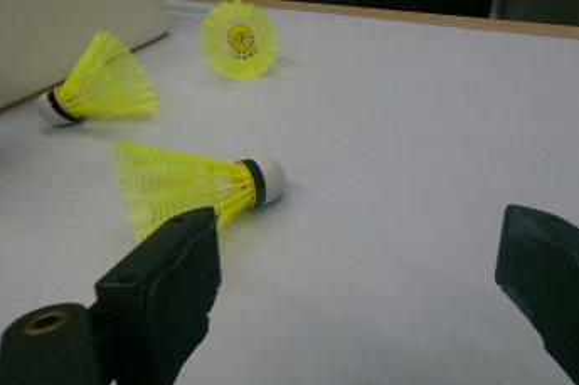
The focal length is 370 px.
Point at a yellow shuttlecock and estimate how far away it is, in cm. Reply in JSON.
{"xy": [239, 41], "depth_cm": 32.1}
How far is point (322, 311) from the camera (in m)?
0.16
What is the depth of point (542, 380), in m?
0.13
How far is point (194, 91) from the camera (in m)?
0.32
